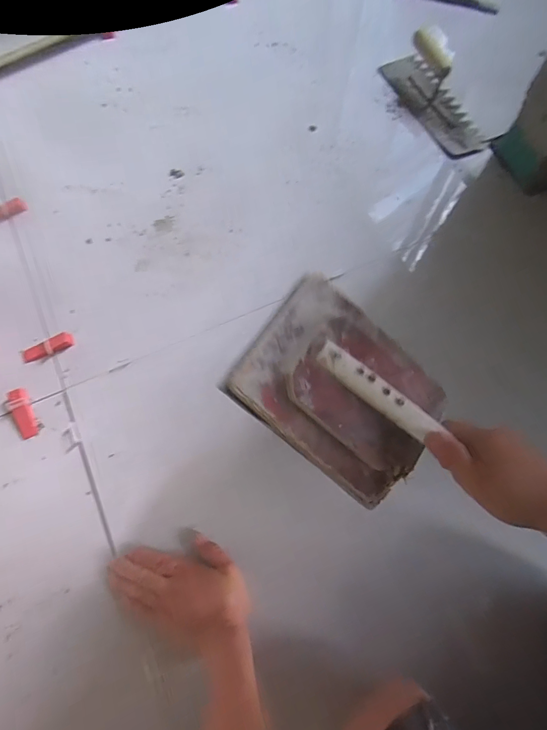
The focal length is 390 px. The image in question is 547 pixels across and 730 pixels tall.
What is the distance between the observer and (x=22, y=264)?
2.152 feet

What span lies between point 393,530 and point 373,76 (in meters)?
0.854

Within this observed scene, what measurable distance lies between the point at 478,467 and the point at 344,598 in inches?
11.65

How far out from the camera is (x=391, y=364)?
41.9cm

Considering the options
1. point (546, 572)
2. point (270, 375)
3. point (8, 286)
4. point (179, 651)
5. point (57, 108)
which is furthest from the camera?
point (57, 108)

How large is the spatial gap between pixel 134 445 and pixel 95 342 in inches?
6.83

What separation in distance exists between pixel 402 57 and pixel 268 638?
1063 mm

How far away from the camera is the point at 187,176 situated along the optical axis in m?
0.720

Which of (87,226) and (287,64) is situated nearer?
(87,226)

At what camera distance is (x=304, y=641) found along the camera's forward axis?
516mm

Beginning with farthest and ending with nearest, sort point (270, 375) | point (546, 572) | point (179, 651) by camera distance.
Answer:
point (546, 572) > point (179, 651) > point (270, 375)

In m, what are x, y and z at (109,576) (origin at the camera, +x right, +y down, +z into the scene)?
(-0.208, 0.269, 0.500)

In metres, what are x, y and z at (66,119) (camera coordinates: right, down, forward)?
(-0.404, -0.479, 0.769)

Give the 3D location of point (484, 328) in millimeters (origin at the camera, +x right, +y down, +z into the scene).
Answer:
(624, -108, 1165)

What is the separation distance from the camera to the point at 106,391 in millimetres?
585

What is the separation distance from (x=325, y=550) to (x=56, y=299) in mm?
569

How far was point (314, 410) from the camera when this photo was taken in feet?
1.261

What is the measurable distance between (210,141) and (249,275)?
0.308 m

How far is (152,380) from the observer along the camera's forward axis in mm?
609

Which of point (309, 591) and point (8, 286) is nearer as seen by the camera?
point (309, 591)

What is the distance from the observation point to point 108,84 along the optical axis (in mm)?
799

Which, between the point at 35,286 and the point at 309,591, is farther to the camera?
the point at 35,286

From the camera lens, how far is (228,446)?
612mm
